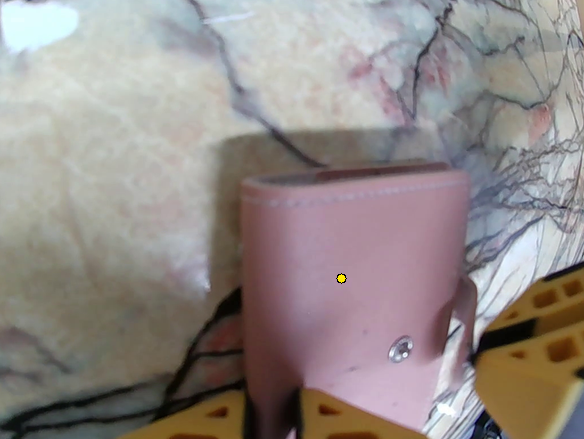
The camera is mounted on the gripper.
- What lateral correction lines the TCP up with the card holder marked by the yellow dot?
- Right 0.020 m
